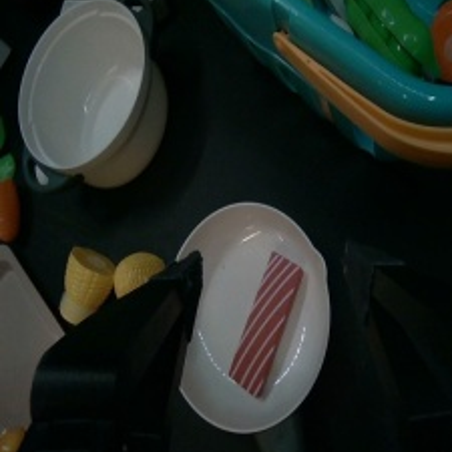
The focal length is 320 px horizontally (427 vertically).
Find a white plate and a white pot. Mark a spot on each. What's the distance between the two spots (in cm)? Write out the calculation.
White plate: pixel (236, 242), depth: about 24.9 cm
White pot: pixel (93, 103), depth: about 31.3 cm
Difference across the image: about 17.8 cm
Depth difference = 31.3 - 24.9 = 6.4 cm
Distance = sqrt(difference across the image^2 + depth difference^2) = sqrt(17.8^2 + 6.4^2) = 18.9 cm
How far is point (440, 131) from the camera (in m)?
0.114
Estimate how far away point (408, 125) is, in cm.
11.8
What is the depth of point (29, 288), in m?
0.295
